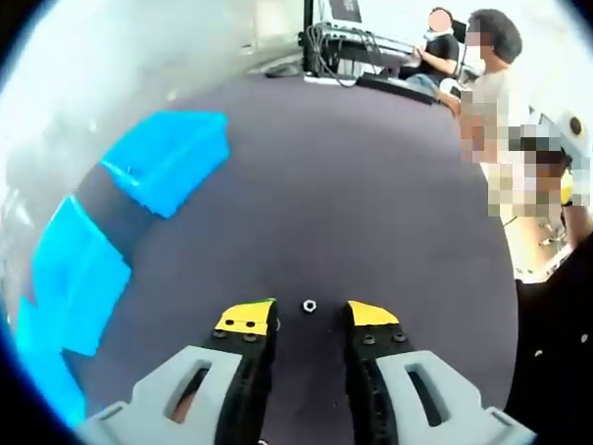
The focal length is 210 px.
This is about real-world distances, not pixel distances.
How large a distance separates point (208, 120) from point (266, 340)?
21.6 cm

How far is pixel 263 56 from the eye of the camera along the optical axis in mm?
706

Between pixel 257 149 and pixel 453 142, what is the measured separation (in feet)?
1.037

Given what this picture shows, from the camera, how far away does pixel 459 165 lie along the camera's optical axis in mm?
221

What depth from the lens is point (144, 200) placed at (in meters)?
0.155

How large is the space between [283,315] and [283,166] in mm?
148

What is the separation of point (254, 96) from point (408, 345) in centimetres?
43.4

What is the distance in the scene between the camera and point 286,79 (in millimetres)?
421

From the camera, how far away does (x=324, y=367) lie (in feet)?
0.344

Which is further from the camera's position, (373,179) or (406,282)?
(373,179)

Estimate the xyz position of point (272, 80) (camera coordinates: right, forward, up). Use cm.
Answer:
(-6.3, 42.2, 34.4)

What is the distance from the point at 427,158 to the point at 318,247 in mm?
199

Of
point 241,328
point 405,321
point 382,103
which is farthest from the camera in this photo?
point 382,103

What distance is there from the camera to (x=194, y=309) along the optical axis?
0.127 metres

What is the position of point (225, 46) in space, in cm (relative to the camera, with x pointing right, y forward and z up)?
(-25.7, 49.4, 59.8)

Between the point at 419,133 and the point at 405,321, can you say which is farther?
the point at 419,133

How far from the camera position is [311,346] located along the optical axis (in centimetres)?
11.4

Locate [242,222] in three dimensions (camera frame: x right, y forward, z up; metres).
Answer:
(-0.046, 0.172, 0.000)

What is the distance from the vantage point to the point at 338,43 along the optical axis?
39.0cm

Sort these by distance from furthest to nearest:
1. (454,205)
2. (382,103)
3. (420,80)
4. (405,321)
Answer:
(420,80) > (382,103) > (454,205) > (405,321)

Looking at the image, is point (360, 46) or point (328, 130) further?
point (360, 46)

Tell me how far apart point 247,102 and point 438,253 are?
0.379m

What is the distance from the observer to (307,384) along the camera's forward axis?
0.322 feet
